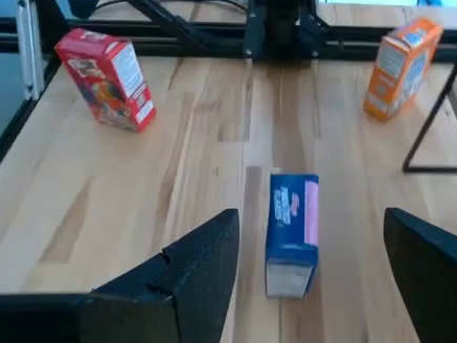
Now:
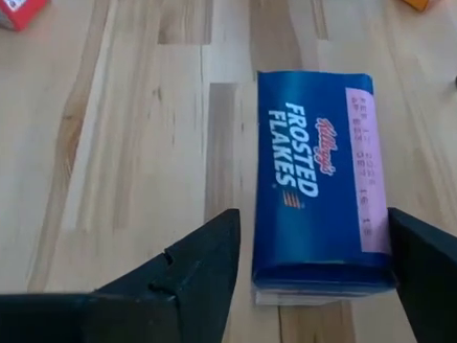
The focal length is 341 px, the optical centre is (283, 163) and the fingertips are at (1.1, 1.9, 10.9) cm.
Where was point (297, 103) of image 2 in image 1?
[285, 186]
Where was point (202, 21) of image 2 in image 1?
[243, 127]
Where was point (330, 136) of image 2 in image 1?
[297, 201]
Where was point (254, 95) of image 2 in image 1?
[269, 179]
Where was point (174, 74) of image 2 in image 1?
[225, 160]
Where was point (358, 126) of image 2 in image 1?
[309, 197]
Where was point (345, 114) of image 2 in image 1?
[304, 192]
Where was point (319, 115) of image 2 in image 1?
[293, 192]
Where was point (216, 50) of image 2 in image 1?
[252, 146]
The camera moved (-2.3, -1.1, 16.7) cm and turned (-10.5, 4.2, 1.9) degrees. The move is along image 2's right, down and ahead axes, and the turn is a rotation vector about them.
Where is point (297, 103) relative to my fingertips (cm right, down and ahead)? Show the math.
In image 1: (285, 186)
Lens distortion: small
Without the rotation = (285, 186) rotated by (10.5, -4.2, -1.9) degrees = (260, 124)
Disparity in x = 260 - 297 = -37 px
Pixels from centre = 260 - 283 = -23 px
Depth = (focal length * move right - pixels from centre * move ahead) / disparity = (341 * (-2.3) - (-23) * 16.7) / (-37) = (-784.3 - (-384.1)) / (-37) = -400.2 / (-37) = 10.8 cm
Right of the camera = (x - centre x) * depth / focal length = (297 - 283) * 10.8 / 341 = 0.4 cm
Down from the camera = (y - centre y) * depth / focal length = (103 - 163) * 10.8 / 341 = -1.9 cm
Offset = (right, down, depth) - fingertips = (0.4, -1.9, 10.8) - (1.1, 1.9, 10.9) = (-0.7, -3.8, -0.1) cm
Between the fingers? no
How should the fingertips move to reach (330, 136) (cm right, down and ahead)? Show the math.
In image 1: (297, 201)
Lens distortion: small
Without the rotation = (297, 201) rotated by (10.5, -4.2, -1.9) degrees = (272, 138)
Disparity in x = 272 - 330 = -58 px
Pixels from centre = 272 - 283 = -11 px
Depth = (focal length * move right - pixels from centre * move ahead) / disparity = (341 * (-2.3) - (-11) * 16.7) / (-58) = (-784.3 - (-183.7)) / (-58) = -600.6 / (-58) = 10.4 cm
Right of the camera = (x - centre x) * depth / focal length = (330 - 283) * 10.4 / 341 = 1.4 cm
Down from the camera = (y - centre y) * depth / focal length = (136 - 163) * 10.4 / 341 = -0.8 cm
Offset = (right, down, depth) - fingertips = (1.4, -0.8, 10.4) - (1.1, 1.9, 10.9) = (0.3, -2.7, -0.5) cm
Between the fingers? no
